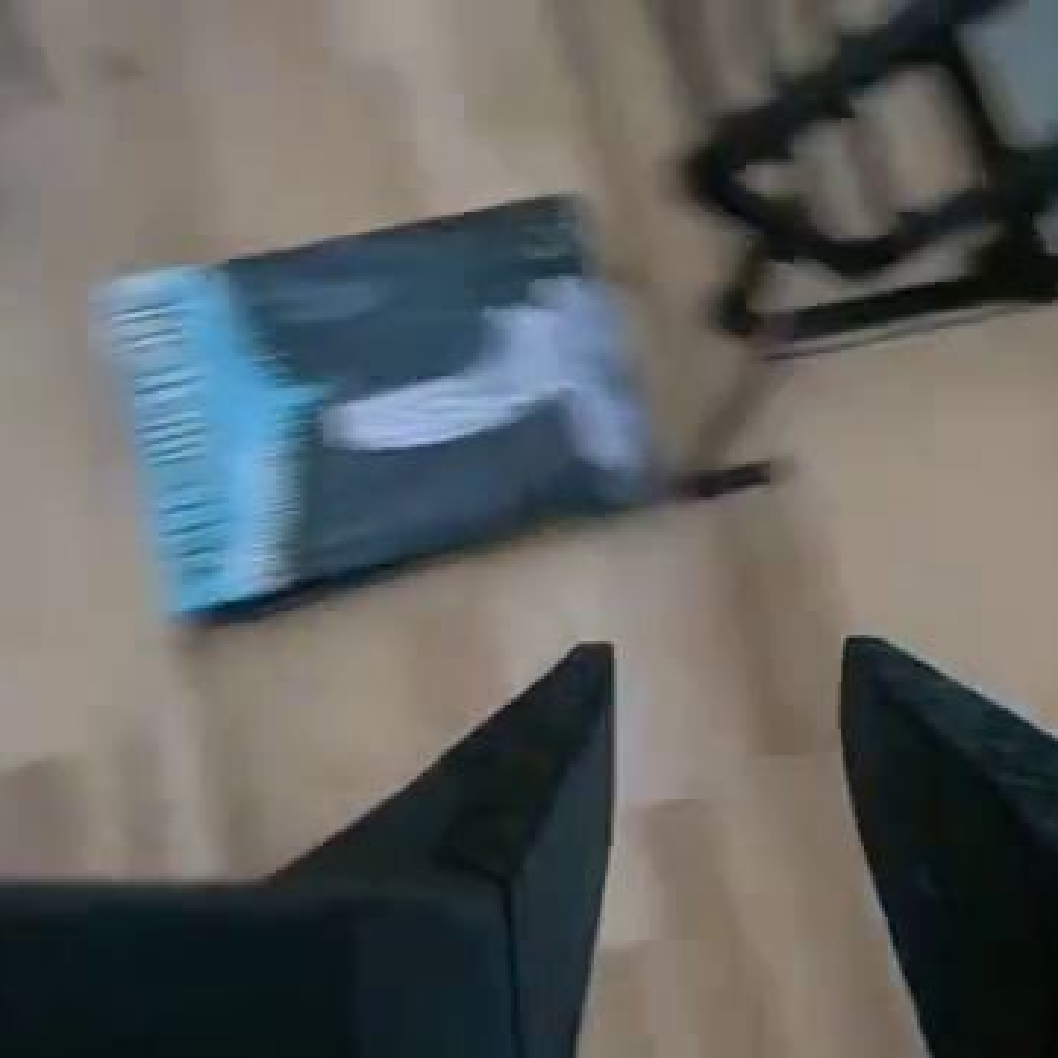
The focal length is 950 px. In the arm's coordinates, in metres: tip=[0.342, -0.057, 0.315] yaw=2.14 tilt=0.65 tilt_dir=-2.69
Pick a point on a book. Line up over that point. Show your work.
Book: at (380, 392)
Spot straight below the gripper: (609, 774)
Offset right in the image ~ -0.107 m
Offset up in the image ~ 0.165 m
Image right, in the arm's axes = (cos(yaw), sin(yaw)) = (cos(2.14), sin(2.14)) = (-0.539, 0.842)
Image up, in the arm's axes = (-sin(yaw), cos(yaw)) = (-0.842, -0.539)
Move = offset right * image right + offset up * image up = -0.107 * (-0.539, 0.842) + 0.165 * (-0.842, -0.539) = (-0.081, -0.179) m
Goal = tip + move = (0.342, -0.057) + (-0.081, -0.179) = (0.261, -0.236) m
Length of the move = sqrt((-0.081)**2 + (-0.179)**2) = 0.196 m
Lined up before the move (within 0.02 m)? 0.196 >= 0.02, so no
